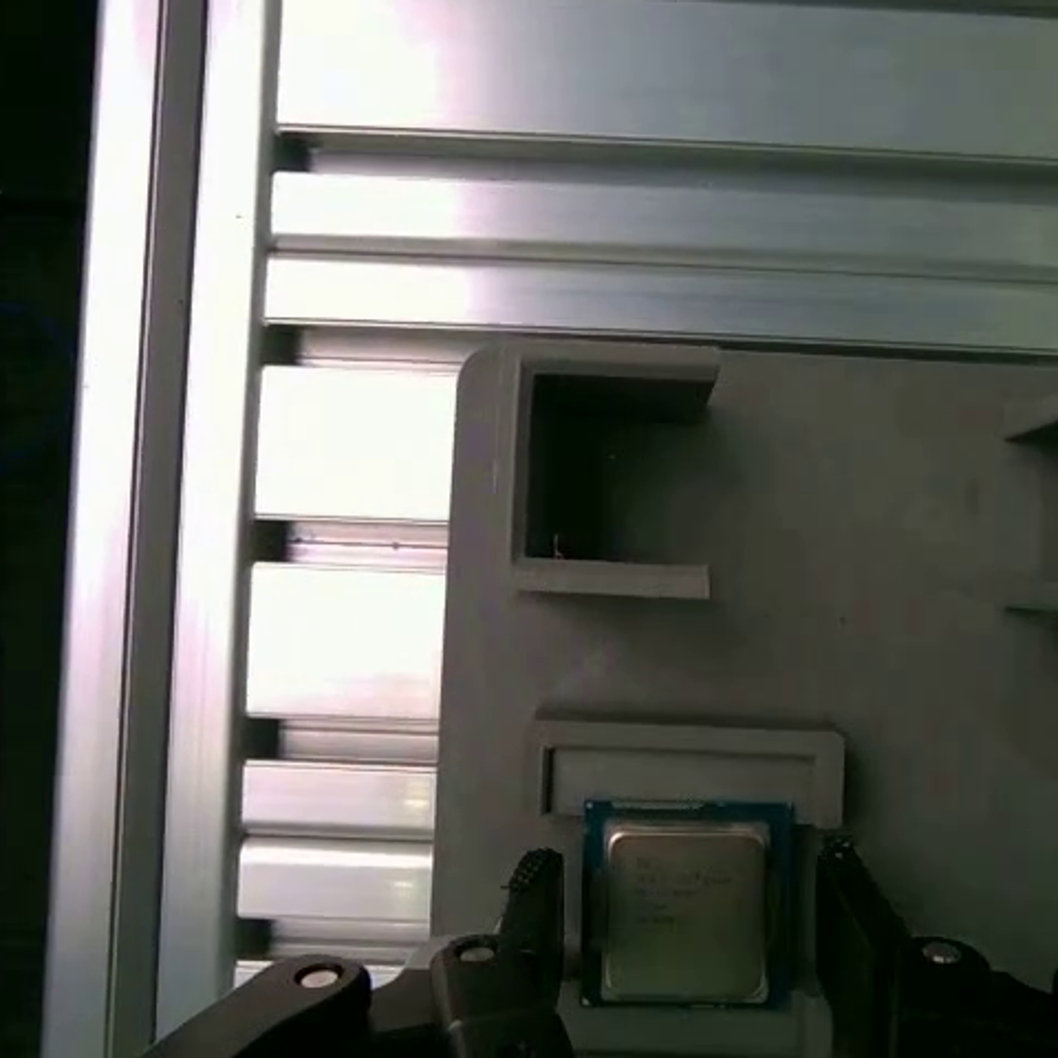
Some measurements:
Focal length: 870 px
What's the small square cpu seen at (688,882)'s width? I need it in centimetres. 3.7 cm
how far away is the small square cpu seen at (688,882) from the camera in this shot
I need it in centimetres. 15.4 cm
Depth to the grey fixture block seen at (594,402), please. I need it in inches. 6.1 in
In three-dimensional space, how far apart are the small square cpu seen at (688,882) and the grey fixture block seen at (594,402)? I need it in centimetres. 8.7 cm
